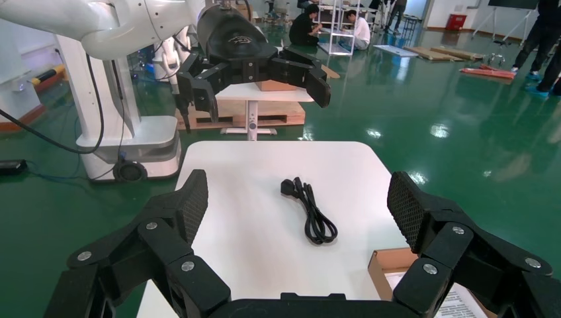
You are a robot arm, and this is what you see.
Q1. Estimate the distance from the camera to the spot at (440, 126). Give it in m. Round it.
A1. 2.8

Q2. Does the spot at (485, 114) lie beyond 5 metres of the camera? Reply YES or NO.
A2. NO

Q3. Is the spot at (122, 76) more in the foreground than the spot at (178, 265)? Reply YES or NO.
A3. NO

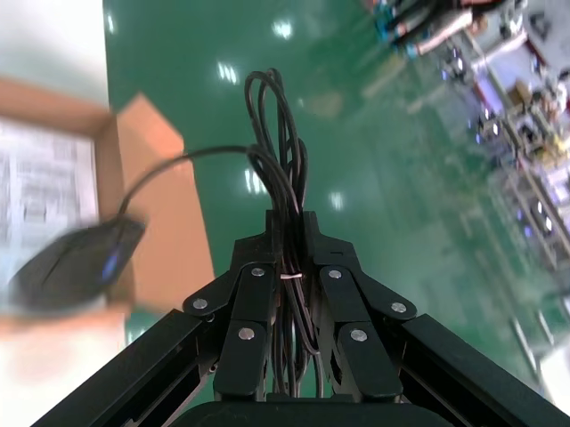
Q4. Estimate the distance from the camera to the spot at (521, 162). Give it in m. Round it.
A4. 4.8

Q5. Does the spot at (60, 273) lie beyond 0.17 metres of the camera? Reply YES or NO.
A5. YES

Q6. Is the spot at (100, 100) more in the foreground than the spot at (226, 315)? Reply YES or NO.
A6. NO

